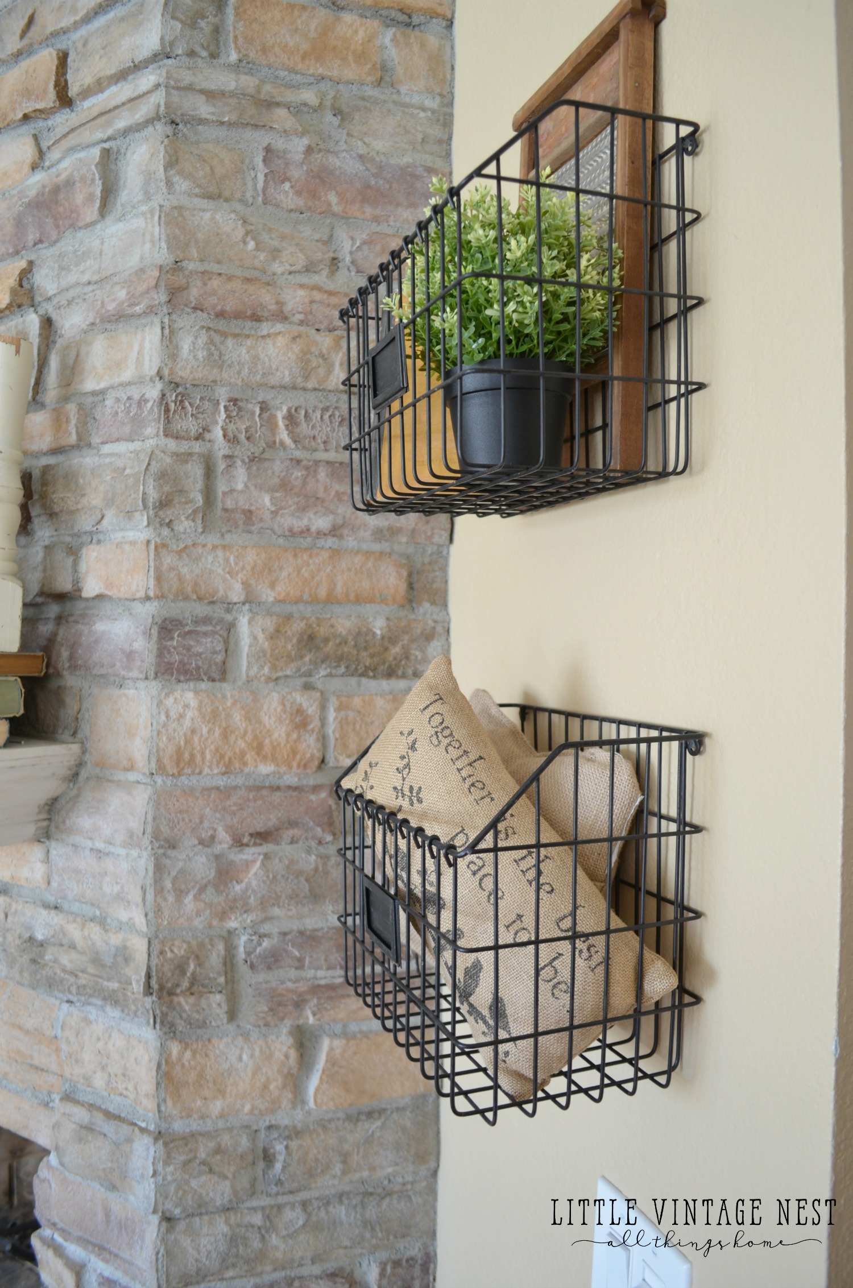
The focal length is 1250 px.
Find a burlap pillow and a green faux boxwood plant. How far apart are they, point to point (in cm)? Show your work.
Burlap pillow: pixel (455, 808), depth ~ 113.0 cm
Green faux boxwood plant: pixel (472, 281), depth ~ 108.7 cm
Offset across the image ~ 46.4 cm
Depth offset = 113.0 - 108.7 = 4.3 cm
Straight-line distance = sqrt(offset across the image**2 + depth offset**2) = sqrt(46.4**2 + 4.3**2) = 46.6 cm
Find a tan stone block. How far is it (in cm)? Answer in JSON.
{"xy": [278, 575], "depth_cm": 150.6}
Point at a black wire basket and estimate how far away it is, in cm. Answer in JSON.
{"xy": [432, 929], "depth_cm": 108.7}
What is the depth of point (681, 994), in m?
1.097
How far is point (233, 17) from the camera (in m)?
1.479
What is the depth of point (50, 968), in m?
1.542
